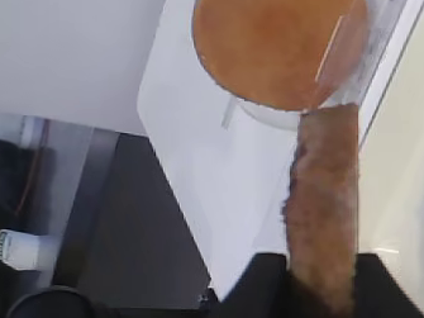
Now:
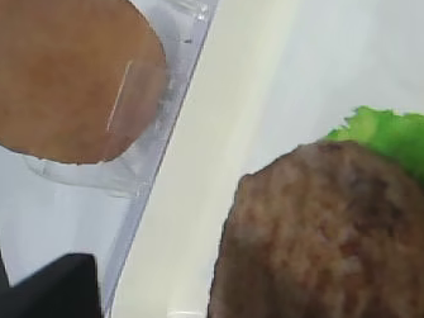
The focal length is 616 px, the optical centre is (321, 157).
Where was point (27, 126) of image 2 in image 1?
[249, 74]
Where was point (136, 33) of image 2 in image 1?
out of view
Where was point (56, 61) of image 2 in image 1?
[277, 15]
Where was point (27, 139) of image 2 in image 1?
[248, 86]
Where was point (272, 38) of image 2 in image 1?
out of view
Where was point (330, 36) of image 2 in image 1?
out of view
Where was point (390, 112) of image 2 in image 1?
out of view
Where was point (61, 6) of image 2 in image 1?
out of view
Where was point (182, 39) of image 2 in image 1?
out of view
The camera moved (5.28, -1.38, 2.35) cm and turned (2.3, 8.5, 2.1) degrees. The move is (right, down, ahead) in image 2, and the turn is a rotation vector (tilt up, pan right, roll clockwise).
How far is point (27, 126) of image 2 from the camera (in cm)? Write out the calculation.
In image 1: (249, 74)
Lens distortion: small
Without the rotation = (249, 74) rotated by (-2.3, -8.5, -2.1) degrees = (152, 101)
Parallax in x = 152 - 27 = 125 px
Pixels from centre = 152 - 321 = -169 px
Depth = (focal length × move right - pixels from centre × move ahead) / parallax = (616 × 5.28 - (-169) × 2.35) / 125 = (3252.48 - (-397.15)) / 125 = 3649.63 / 125 = 29.2 cm
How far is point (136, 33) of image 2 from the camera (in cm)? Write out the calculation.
In image 1: out of view, so can't triangulate
Estimated depth ≈ 30.8 cm
